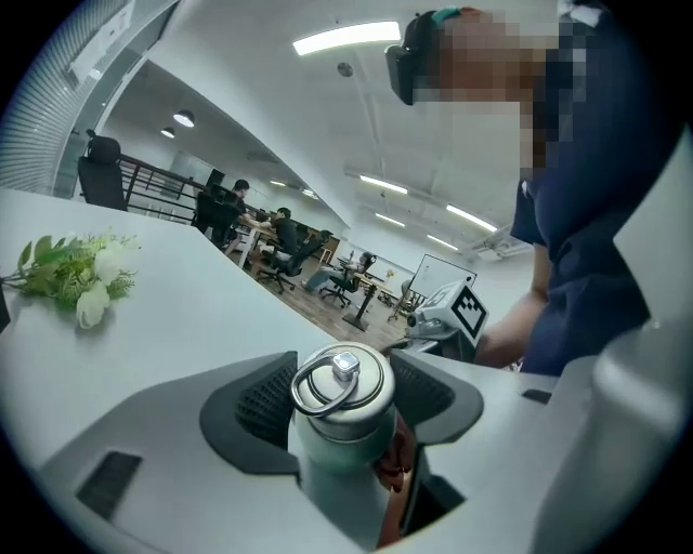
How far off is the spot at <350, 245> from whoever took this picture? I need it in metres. about 5.584 metres
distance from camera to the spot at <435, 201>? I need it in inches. about 163.2 inches
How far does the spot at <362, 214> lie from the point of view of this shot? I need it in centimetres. about 553.4 centimetres
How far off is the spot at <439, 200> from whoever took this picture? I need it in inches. about 160.4 inches
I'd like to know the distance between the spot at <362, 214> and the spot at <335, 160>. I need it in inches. about 79.1 inches
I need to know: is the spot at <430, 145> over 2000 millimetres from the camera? yes
